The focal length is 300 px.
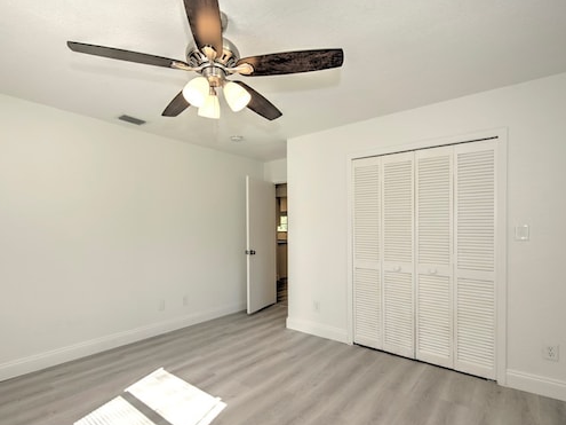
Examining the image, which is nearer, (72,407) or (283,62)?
(283,62)

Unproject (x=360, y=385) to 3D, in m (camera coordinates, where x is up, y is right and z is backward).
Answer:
(-1.45, 0.64, -2.52)

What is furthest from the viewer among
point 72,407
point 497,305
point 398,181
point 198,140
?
point 198,140

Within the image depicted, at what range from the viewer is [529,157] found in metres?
2.62

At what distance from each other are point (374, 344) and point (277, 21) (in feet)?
10.2

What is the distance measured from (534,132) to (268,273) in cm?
357

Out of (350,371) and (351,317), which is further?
(351,317)

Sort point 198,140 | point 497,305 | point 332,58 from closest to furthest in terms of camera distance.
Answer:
point 332,58 < point 497,305 < point 198,140

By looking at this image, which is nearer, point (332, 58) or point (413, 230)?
point (332, 58)

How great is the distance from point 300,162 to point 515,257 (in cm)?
235

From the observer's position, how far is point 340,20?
1747mm

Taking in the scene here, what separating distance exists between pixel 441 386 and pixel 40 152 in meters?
4.11

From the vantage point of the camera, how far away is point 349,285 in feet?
11.4

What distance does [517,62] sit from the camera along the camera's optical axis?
2318 millimetres

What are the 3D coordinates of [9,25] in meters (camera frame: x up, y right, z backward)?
(1.06, -1.57, -1.62)

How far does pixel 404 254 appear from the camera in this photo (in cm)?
317

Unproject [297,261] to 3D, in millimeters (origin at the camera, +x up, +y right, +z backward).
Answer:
(-647, 174, -3926)

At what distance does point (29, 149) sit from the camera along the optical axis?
8.47 feet

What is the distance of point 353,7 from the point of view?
5.45ft

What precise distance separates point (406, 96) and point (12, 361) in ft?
13.8

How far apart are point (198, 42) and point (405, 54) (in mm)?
1434

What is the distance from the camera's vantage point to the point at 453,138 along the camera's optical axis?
2918 mm

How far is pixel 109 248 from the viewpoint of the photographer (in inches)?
123
